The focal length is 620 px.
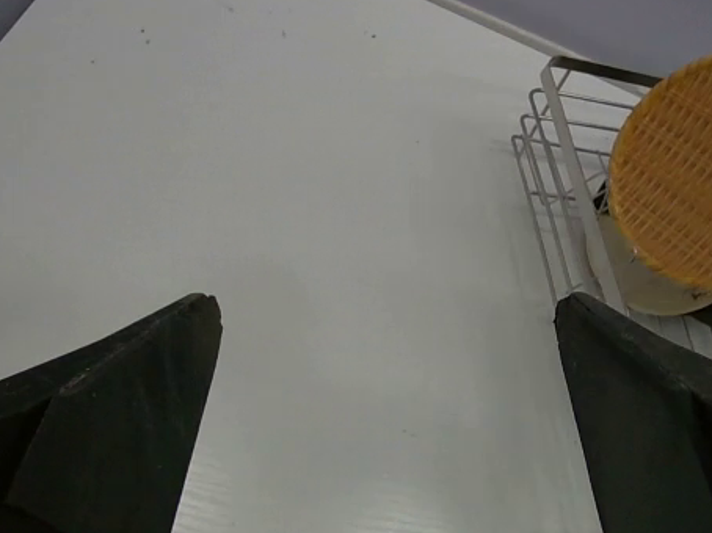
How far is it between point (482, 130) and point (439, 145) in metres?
0.054

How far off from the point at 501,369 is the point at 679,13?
1.501ft

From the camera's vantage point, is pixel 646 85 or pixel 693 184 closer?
pixel 693 184

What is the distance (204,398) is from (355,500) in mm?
266

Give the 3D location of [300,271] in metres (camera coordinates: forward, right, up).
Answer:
(0.444, -0.039, -0.004)

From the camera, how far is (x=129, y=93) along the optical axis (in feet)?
1.536

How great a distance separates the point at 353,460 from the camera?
39.7cm

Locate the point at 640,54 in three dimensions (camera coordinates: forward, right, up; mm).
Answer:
(676, 332, 248)

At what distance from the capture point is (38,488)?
0.085m

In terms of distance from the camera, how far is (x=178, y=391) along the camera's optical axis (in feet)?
0.428

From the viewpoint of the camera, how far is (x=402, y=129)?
535 mm

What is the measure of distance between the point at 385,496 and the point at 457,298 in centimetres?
15.6

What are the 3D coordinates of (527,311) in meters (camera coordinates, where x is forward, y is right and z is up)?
(0.489, 0.139, -0.036)

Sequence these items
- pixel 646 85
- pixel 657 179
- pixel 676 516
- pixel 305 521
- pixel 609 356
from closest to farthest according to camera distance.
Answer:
pixel 676 516 → pixel 609 356 → pixel 305 521 → pixel 657 179 → pixel 646 85

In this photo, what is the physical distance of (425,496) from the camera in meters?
0.400

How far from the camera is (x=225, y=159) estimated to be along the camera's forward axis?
467 millimetres

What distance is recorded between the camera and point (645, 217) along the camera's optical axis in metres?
0.442

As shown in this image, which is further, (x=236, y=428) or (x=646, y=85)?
(x=646, y=85)

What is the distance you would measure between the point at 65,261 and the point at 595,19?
583 millimetres

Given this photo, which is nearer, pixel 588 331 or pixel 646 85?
pixel 588 331

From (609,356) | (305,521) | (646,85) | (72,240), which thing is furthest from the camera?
(646,85)

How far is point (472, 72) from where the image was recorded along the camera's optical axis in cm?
60.0

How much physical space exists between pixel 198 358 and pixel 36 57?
1.350 ft
